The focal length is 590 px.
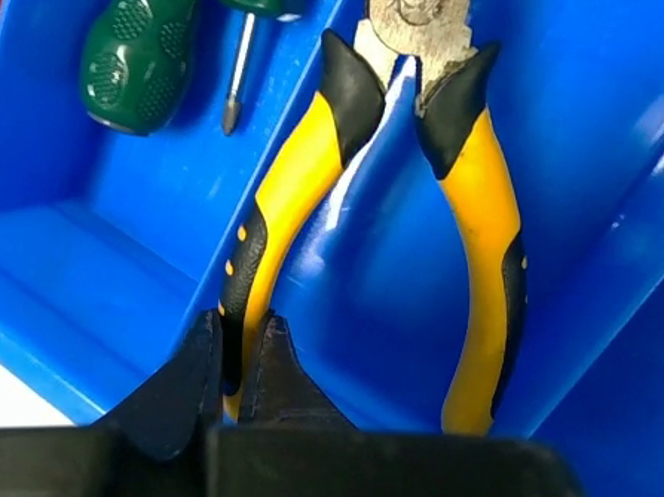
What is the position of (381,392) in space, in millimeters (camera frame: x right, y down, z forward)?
(16, 47, 193)

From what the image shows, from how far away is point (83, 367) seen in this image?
134 mm

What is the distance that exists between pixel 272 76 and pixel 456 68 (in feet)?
0.28

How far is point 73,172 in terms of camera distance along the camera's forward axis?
20.1 cm

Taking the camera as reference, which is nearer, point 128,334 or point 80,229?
point 128,334

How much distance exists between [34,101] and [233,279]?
3.75 inches

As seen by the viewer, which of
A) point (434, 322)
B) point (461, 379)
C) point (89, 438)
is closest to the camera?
point (89, 438)

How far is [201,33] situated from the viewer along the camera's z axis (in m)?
0.19

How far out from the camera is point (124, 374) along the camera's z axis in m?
0.14

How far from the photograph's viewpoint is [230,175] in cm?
19.7

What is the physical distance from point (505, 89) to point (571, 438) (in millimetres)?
107

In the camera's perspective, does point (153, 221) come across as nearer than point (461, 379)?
No

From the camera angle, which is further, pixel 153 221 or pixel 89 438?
pixel 153 221

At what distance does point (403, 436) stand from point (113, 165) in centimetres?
19.6

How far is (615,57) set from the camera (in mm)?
163

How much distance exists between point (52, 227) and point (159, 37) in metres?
0.07

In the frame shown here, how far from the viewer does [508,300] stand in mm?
131

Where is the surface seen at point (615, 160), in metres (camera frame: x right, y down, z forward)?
(0.077, -0.024, 0.168)

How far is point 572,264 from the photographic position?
0.18 metres

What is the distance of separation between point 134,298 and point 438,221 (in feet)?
0.31

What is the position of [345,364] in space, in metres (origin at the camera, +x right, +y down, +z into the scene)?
(0.004, 0.039, 0.197)

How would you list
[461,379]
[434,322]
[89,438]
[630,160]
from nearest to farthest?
1. [89,438]
2. [461,379]
3. [630,160]
4. [434,322]

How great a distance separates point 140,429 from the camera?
0.240 ft
